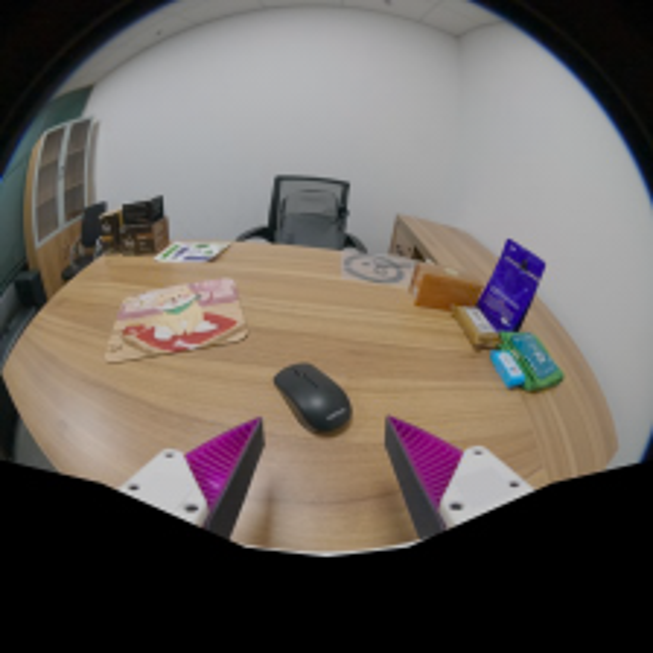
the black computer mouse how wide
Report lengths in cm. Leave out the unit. 5.7
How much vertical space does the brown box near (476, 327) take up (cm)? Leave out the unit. 3.2
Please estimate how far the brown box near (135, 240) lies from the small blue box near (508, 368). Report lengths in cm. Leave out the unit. 96.7
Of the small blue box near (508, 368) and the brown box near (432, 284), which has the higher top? brown box
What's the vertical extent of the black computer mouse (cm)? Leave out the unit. 3.3
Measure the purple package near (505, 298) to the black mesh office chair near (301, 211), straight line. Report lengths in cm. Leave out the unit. 103.6
